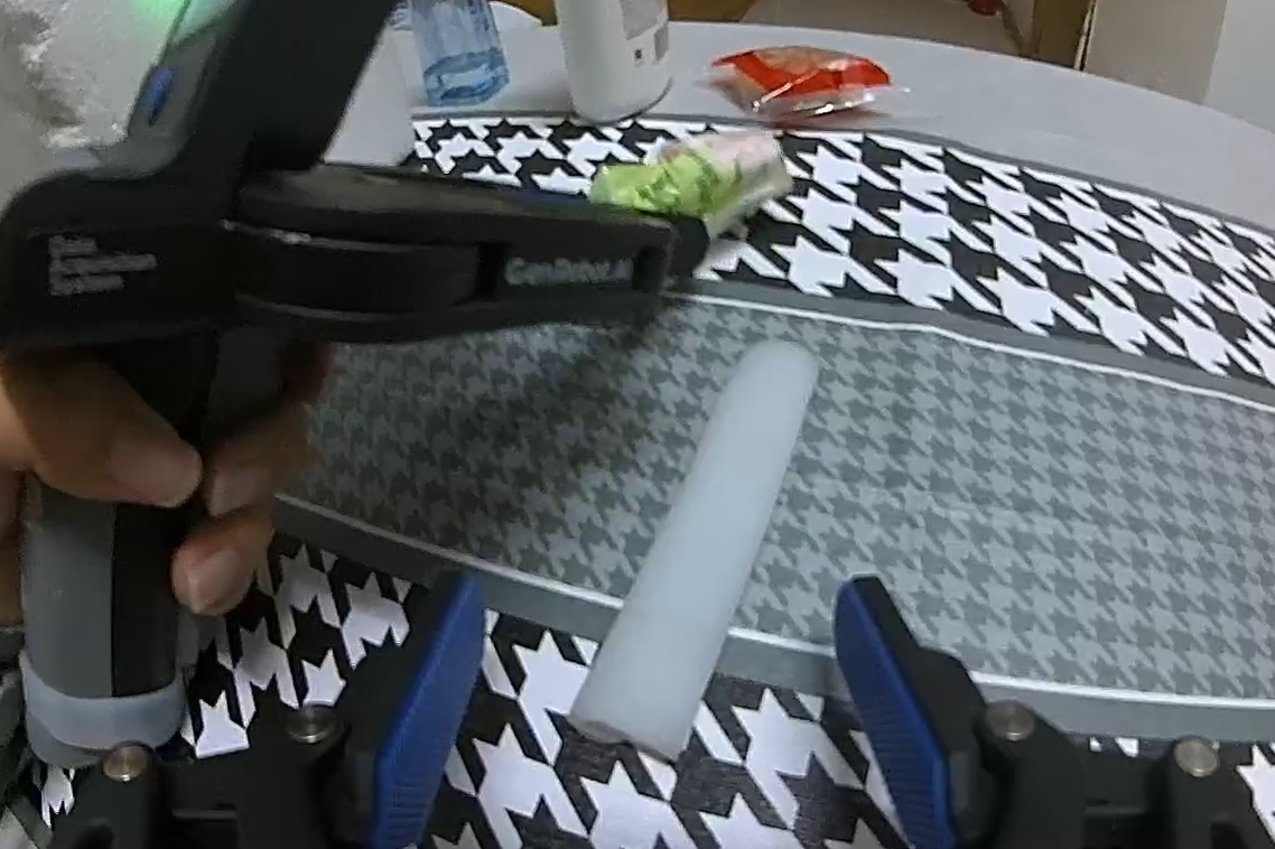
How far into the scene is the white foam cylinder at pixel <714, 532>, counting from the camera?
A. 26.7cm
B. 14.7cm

B. 14.7cm

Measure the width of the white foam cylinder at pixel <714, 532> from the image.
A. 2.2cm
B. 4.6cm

A. 2.2cm

